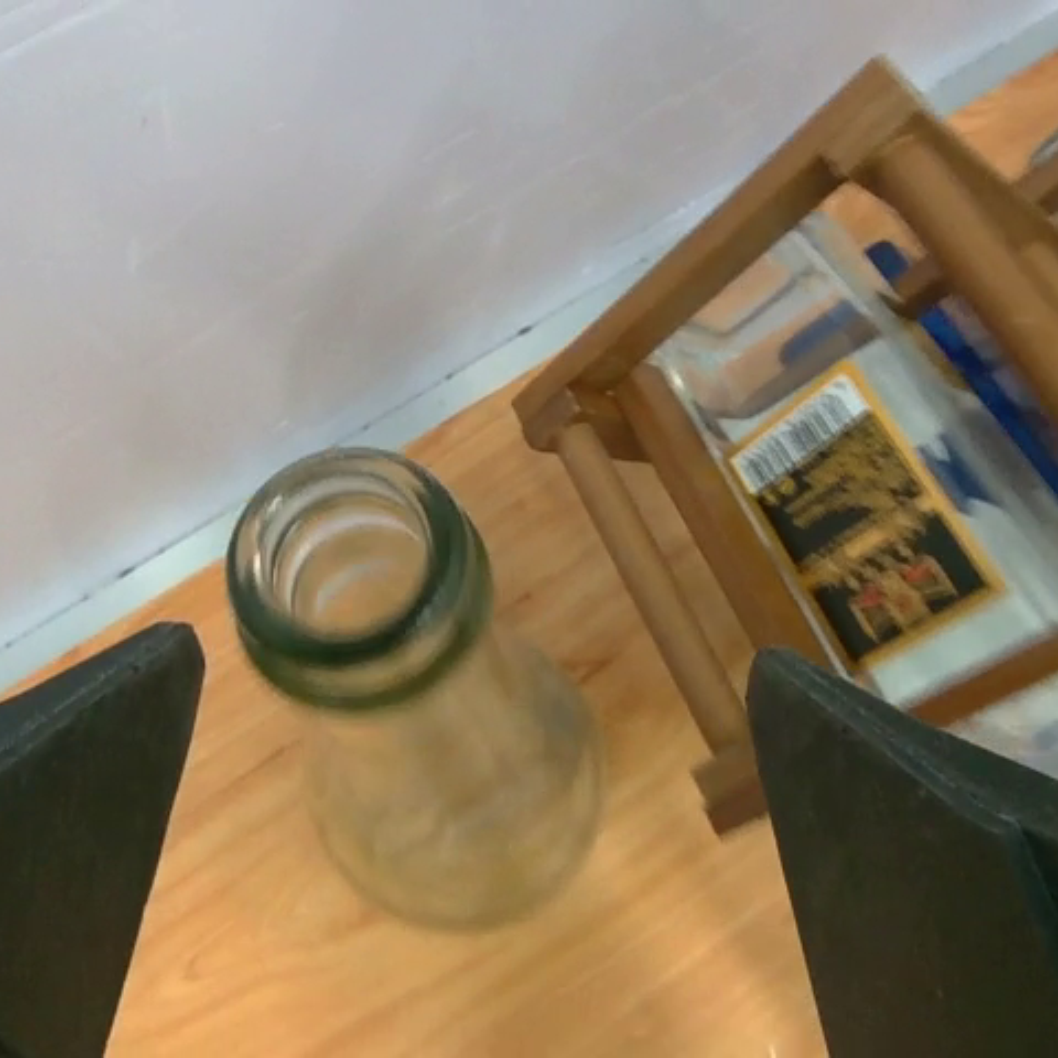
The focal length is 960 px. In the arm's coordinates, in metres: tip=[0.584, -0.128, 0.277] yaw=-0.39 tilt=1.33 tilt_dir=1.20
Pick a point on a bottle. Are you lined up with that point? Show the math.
Bottle: pixel (351, 618)
Where the gripper would land if lowered straight down: (470, 657)
Error right in the picture ~ -0.009 m
Error up in the picture ~ -0.010 m, ignoring height (the point only appears above the landing spot because of the viewpoint)
Picture right, in the arm's axes = (cos(yaw), sin(yaw)) = (cos(-0.39), sin(-0.39)) = (0.925, -0.380)
Picture up, in the arm's axes = (-sin(yaw), cos(yaw)) = (0.380, 0.925)
Move = error right * picture right + error up * picture up = -0.009 * (0.925, -0.380) + (-0.010) * (0.380, 0.925) = (-0.012, -0.006) m
Target = tip + move = (0.584, -0.128) + (-0.012, -0.006) = (0.572, -0.134) m
Distance to move = sqrt((-0.012)**2 + (-0.006)**2) = 0.013 m
Lined up (within 0.02 m)? 0.013 < 0.02, so yes
